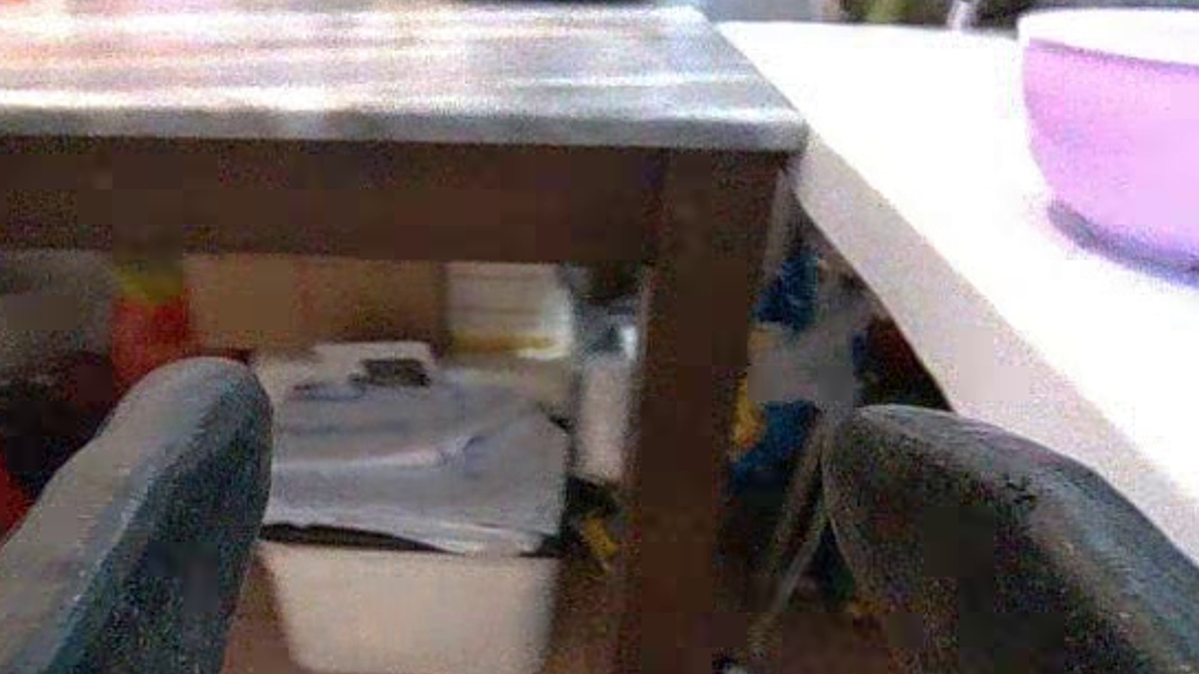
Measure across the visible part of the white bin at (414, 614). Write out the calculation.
Actual size: about 30.4 cm
Edges: (273, 606), (552, 622)
Size in pixels = sqrt((552 - 273)^2 + (622 - 606)^2) = 279 px
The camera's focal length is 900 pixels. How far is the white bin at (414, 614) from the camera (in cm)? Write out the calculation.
Depth = focal length * actual size / size in pixels = 900 * 30.4 / 279 = 98.1 cm
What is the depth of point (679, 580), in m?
0.64
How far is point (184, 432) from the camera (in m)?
0.08
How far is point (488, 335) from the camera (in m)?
1.09
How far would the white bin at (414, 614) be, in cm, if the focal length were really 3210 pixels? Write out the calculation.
Depth = focal length * actual size / size in pixels = 3210 * 30.4 / 279 = 349.8 cm
